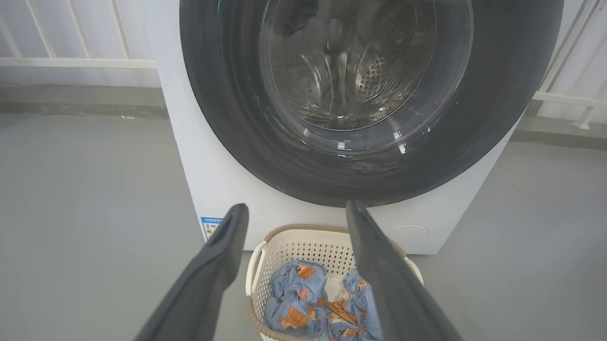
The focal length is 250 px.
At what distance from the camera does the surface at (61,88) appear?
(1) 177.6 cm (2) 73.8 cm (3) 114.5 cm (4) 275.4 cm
(3)
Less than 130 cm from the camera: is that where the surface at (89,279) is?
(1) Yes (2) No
(1)
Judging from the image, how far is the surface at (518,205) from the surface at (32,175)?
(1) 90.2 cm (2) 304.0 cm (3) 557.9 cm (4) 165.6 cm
(4)
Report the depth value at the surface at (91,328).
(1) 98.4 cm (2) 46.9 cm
(2)
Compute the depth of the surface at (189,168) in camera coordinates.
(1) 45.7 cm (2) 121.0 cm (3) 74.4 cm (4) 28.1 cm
(1)
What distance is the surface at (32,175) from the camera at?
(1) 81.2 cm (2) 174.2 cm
(1)
